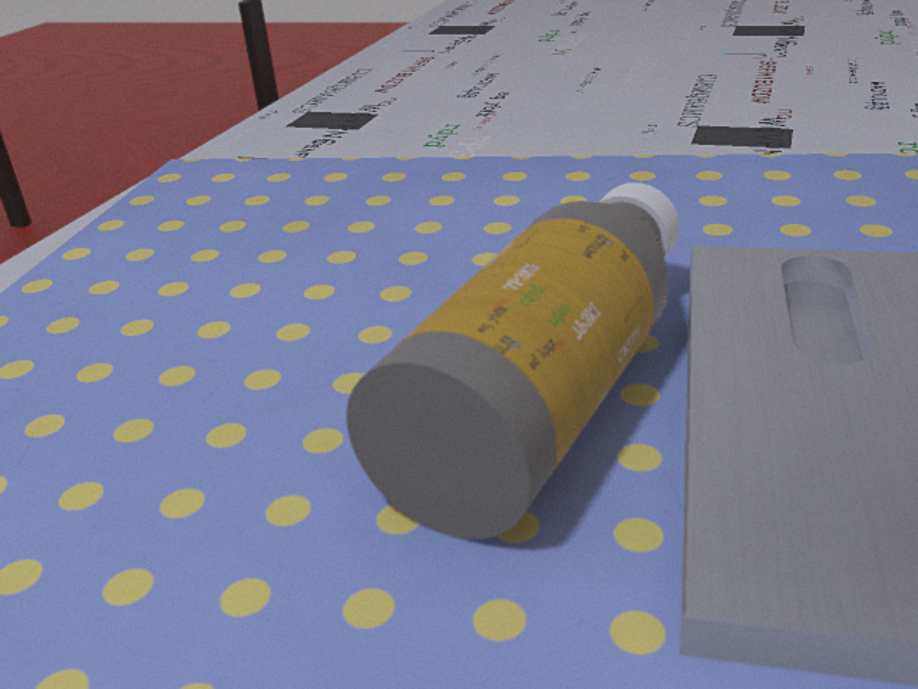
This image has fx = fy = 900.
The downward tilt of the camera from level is 31°.
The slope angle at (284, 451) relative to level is 0°.
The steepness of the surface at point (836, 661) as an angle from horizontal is 90°.
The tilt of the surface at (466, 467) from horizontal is 90°.
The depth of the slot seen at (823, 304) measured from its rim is 0.010 m.
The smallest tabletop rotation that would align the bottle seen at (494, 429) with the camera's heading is 31°.
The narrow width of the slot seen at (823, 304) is 0.022 m.
